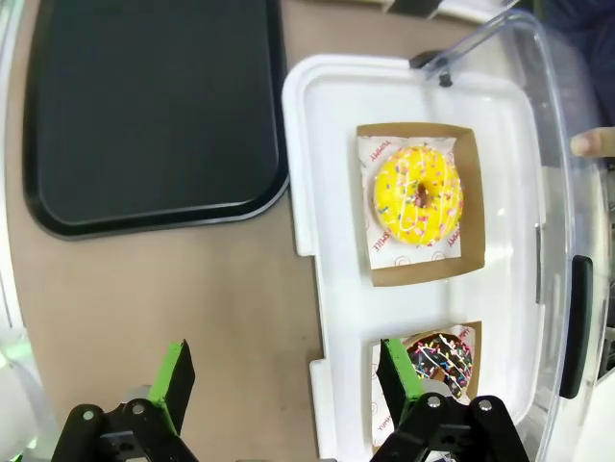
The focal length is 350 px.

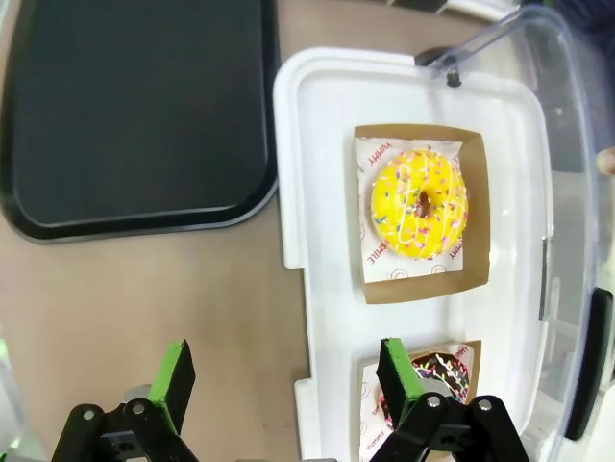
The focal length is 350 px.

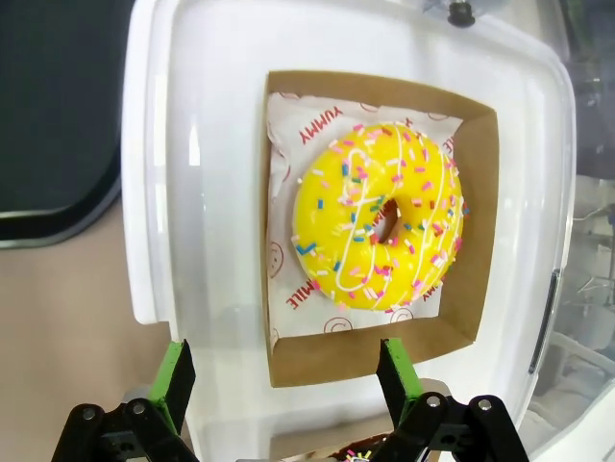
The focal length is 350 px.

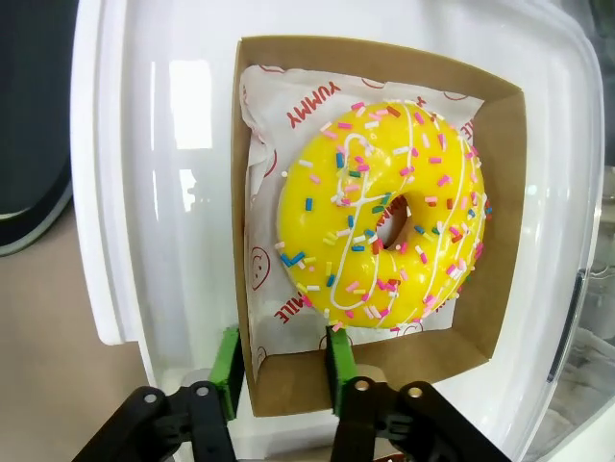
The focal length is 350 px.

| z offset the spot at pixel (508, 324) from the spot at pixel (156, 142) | 9 cm. |
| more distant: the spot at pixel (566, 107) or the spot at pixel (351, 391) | The spot at pixel (566, 107). |
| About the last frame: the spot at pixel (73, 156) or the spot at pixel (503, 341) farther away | The spot at pixel (503, 341). |
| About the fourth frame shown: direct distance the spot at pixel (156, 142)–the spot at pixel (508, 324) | 24 cm. |
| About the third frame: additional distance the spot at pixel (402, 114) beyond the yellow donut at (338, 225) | 3 cm. |
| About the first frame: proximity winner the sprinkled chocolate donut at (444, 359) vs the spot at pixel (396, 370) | The spot at pixel (396, 370). |
